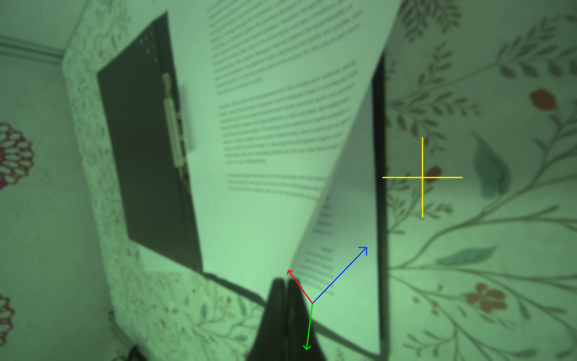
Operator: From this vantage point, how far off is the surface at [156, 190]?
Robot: 31.3 centimeters
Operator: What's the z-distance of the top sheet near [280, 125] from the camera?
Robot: 16.5 centimeters
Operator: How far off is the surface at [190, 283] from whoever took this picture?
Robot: 29.9 centimeters
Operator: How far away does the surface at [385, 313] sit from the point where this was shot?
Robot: 14.0 centimeters
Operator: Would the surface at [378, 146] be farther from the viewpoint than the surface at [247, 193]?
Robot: no
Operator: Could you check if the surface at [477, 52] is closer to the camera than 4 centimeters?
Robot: no
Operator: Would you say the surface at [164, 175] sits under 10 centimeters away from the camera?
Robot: no
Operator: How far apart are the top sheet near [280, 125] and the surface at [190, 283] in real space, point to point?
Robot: 26.9 centimeters
